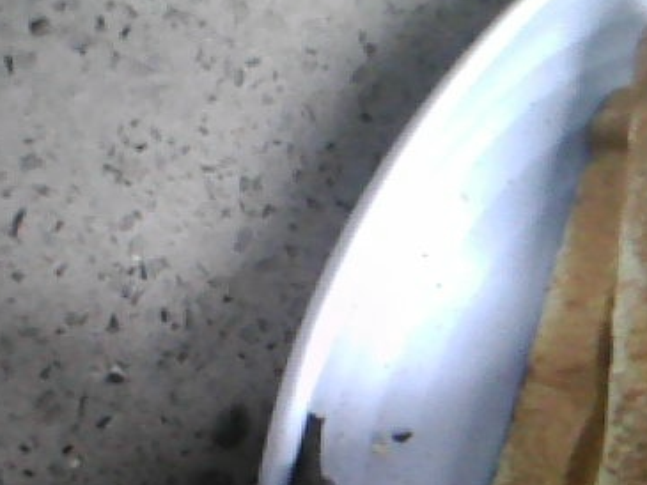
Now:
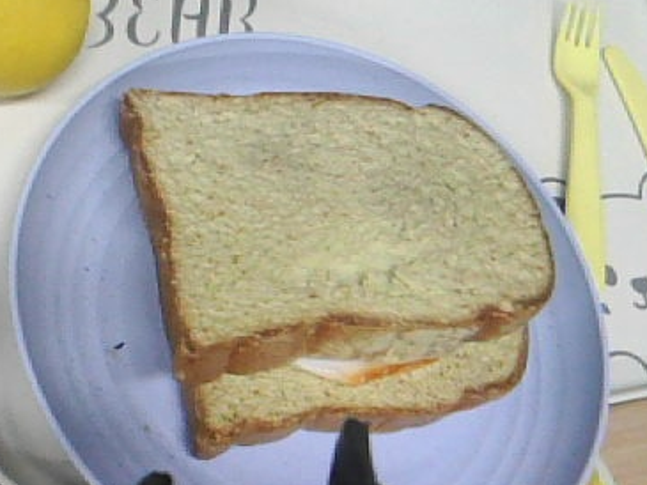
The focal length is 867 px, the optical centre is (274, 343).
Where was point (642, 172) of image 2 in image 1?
out of view
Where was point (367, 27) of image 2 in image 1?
out of view
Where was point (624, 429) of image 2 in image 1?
out of view
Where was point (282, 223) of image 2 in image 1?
out of view
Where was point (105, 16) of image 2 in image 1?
out of view
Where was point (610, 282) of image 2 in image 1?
out of view
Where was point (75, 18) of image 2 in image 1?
out of view
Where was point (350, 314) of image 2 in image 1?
out of view
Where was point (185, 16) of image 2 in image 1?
out of view
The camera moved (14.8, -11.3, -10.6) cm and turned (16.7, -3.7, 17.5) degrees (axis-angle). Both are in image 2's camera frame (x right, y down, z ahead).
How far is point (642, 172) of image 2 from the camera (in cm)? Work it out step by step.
Match in image 1: out of view, so can't triangulate
Estimated depth ≈ 43.4 cm
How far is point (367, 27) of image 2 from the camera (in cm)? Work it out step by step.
Match in image 1: out of view, so can't triangulate
Estimated depth ≈ 40.3 cm
